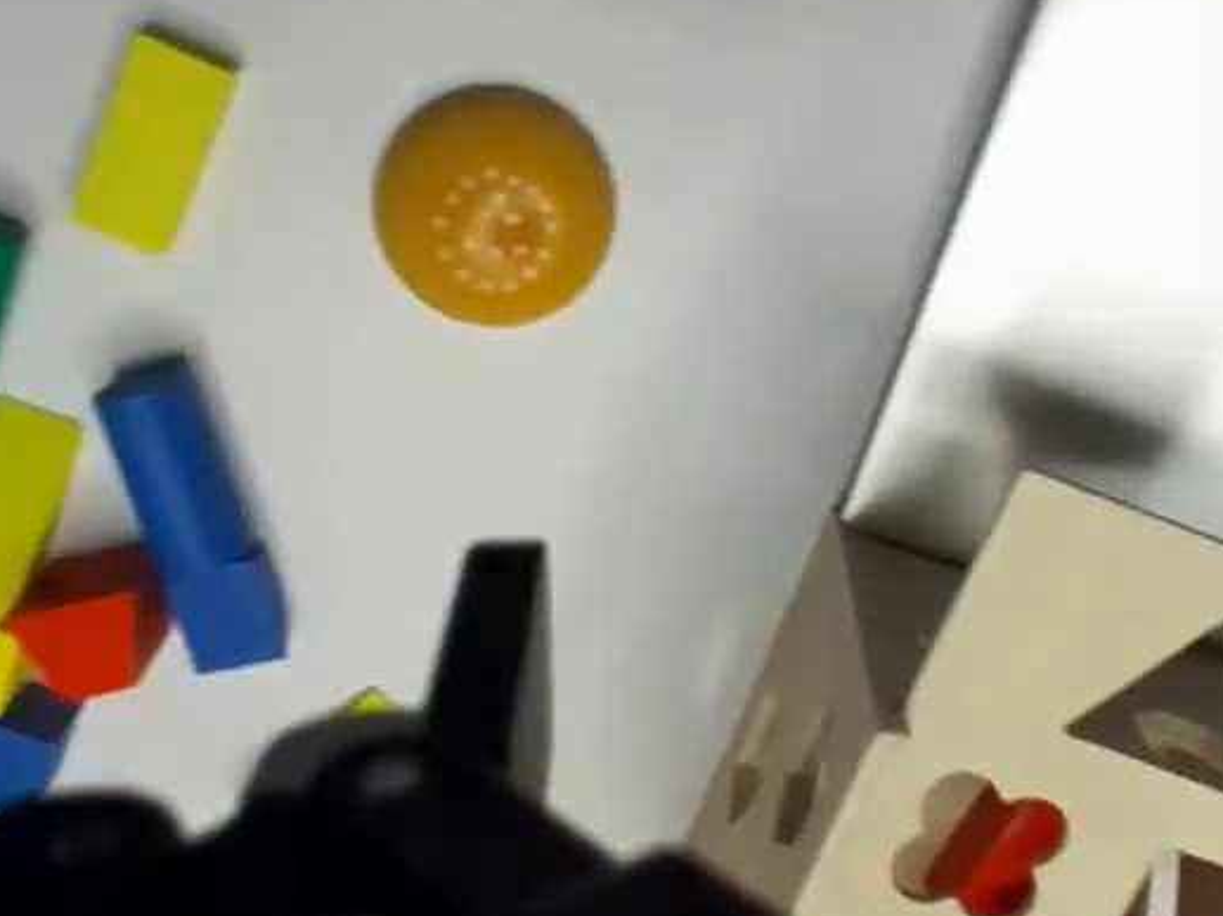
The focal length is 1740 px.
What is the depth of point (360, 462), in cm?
53.5
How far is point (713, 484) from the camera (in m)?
0.538
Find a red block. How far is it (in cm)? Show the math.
Pixel: (86, 623)
Edge pixels: (23, 647), (163, 601)
Size in pixels = √((163 - 23)² + (647 - 601)²) = 147 px
Actual size ≈ 4.2 cm
Distance from the camera = focal length × actual size / size in pixels = 1740 × 4.2 / 147 = 49.7 cm
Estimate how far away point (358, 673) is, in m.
0.558
